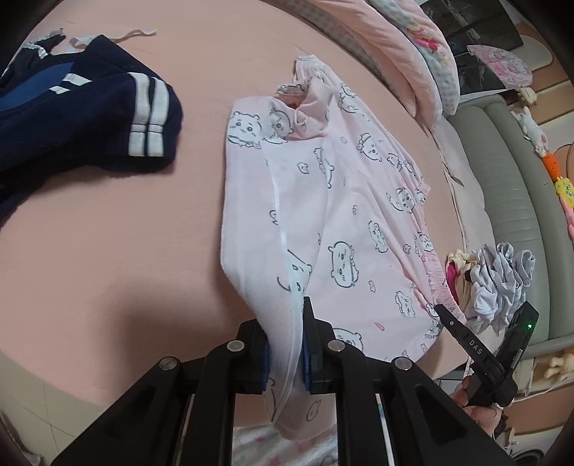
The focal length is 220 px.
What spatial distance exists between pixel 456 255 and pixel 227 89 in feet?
1.652

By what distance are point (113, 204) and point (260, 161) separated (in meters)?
0.106

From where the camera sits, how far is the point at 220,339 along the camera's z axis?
12.6cm

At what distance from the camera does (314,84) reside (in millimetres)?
176

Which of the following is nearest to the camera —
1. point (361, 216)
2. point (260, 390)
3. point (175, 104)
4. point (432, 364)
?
point (260, 390)

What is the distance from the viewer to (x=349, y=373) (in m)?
0.057

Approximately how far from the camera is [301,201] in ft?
0.540

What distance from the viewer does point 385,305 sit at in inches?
7.98

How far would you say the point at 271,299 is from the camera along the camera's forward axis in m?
0.092

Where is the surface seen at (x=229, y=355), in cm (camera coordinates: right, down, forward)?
(-1.8, 3.8, 6.7)

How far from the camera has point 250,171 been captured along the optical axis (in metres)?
0.146

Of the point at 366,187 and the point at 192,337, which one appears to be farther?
the point at 366,187

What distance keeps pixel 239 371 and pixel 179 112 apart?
0.525 ft

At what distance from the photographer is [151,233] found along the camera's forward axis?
0.119m

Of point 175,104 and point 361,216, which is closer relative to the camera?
point 175,104

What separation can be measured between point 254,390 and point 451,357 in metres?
0.524

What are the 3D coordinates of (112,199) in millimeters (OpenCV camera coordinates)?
(-108, -28, 107)

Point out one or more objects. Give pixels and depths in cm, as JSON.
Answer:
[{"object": "pink printed shorts", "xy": [344, 200], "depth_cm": 20.7}, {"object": "bed", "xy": [107, 229], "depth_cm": 10.3}]
